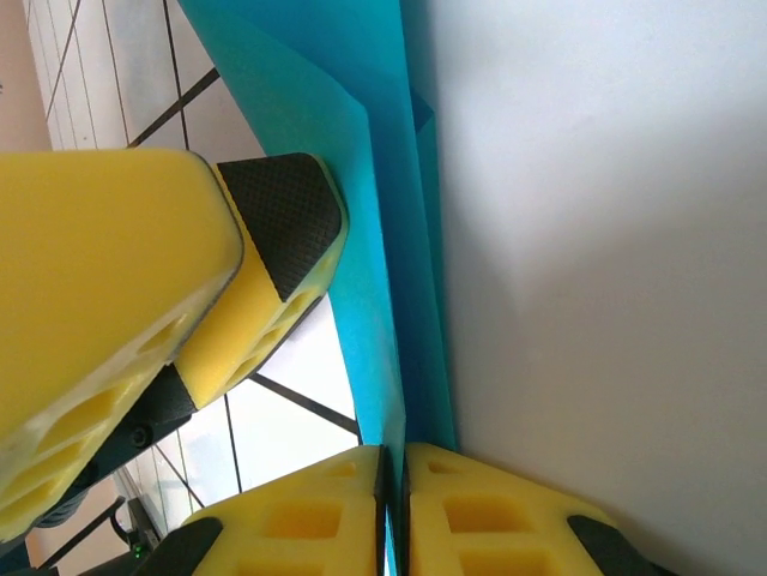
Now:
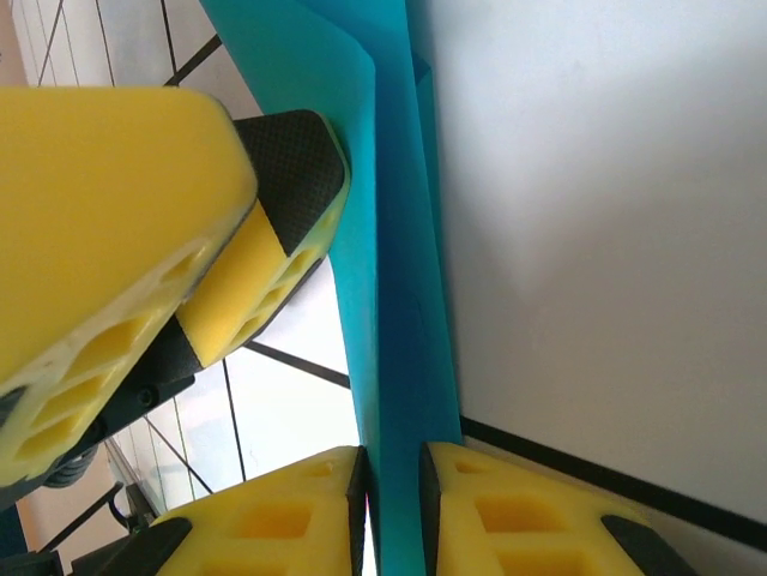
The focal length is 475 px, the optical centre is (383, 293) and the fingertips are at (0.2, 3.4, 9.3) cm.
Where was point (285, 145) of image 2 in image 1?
[281, 189]
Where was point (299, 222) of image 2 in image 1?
[294, 268]
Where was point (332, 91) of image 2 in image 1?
[328, 136]
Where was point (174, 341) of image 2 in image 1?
[168, 382]
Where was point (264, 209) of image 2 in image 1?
[259, 254]
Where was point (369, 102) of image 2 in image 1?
[365, 150]
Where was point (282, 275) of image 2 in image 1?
[278, 318]
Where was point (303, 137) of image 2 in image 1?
[299, 181]
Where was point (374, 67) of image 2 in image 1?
[367, 117]
